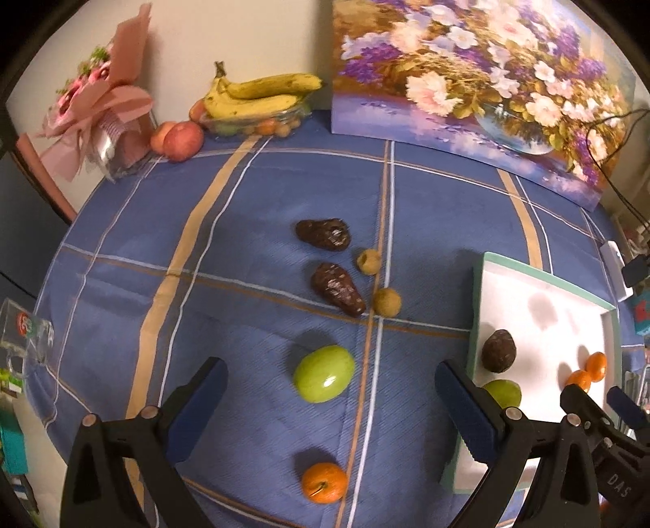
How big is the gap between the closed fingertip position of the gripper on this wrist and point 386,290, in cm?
10.3

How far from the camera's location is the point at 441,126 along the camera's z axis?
0.986ft

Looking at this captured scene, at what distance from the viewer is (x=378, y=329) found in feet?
0.715

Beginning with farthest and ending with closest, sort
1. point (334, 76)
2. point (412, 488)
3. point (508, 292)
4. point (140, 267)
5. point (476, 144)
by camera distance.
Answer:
point (476, 144), point (334, 76), point (140, 267), point (508, 292), point (412, 488)

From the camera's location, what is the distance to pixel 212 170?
0.320m

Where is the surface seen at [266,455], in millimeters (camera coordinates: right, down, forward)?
(-53, 144, 170)

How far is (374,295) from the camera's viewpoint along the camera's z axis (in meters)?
0.231

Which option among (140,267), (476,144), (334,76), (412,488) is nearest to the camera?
(412,488)

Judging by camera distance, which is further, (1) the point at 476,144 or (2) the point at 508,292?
(1) the point at 476,144

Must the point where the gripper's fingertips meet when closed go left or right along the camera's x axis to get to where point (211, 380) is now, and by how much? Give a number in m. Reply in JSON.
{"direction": "left", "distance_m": 0.047}

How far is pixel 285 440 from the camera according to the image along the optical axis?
17.6cm

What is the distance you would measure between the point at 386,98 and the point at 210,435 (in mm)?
468

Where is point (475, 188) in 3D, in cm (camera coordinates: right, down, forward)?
(20.9, -13.9, 29.2)

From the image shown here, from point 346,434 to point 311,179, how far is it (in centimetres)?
28.6

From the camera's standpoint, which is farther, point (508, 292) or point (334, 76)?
point (334, 76)

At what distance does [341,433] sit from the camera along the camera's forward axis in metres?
0.179

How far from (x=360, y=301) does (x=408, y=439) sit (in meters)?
0.130

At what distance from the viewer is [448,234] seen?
257 mm

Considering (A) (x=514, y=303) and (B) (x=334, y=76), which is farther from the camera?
(B) (x=334, y=76)

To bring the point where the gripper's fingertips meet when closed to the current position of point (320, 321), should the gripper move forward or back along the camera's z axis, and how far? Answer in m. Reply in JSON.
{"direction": "forward", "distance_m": 0.091}

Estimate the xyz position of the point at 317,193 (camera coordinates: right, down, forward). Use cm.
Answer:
(-1.3, -11.0, 28.6)

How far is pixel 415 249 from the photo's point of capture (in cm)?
25.0

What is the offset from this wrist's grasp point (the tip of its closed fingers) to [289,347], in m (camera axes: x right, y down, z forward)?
(-0.034, 0.020, 0.081)

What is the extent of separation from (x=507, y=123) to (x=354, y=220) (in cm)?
31.6

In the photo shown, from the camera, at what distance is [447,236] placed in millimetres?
256

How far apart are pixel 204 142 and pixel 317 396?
0.458 metres

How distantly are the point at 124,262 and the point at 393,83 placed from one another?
0.457m
